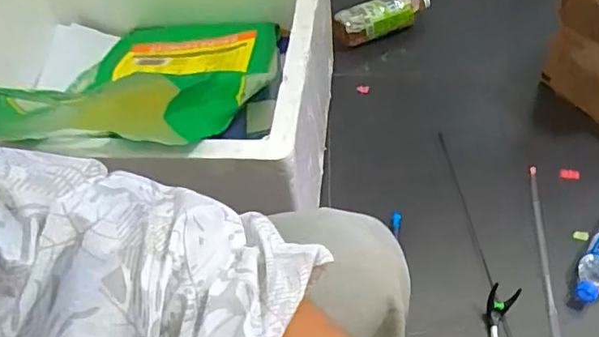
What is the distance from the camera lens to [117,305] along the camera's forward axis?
0.274 metres

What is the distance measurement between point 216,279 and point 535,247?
69.6 cm

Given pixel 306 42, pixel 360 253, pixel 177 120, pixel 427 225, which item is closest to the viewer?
pixel 360 253

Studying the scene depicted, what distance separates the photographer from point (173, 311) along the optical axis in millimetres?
268

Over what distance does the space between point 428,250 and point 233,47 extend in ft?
1.589

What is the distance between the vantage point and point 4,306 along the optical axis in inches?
10.51

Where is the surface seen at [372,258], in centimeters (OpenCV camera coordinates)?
(4.8, 5.8, 34.5)

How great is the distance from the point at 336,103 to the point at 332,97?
0.016 metres

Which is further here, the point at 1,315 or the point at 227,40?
the point at 227,40

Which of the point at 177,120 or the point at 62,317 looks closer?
the point at 62,317

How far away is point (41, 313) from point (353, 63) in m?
0.979

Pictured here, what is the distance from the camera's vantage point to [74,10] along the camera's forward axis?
3.555 ft

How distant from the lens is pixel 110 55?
3.777ft

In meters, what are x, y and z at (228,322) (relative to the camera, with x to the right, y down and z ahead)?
(-0.031, 0.072, 0.259)

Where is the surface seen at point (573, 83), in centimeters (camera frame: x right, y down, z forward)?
(53.8, -17.0, 98.3)

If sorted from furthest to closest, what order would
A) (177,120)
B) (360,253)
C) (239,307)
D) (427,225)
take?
(427,225) > (177,120) > (360,253) > (239,307)

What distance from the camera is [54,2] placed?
1.045 metres

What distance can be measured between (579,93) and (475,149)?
0.782ft

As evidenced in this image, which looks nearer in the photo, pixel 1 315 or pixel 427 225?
pixel 1 315

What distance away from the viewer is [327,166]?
102.7cm

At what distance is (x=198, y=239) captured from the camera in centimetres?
28.6

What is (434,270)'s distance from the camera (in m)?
0.850

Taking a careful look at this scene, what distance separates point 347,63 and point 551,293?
2.127 feet
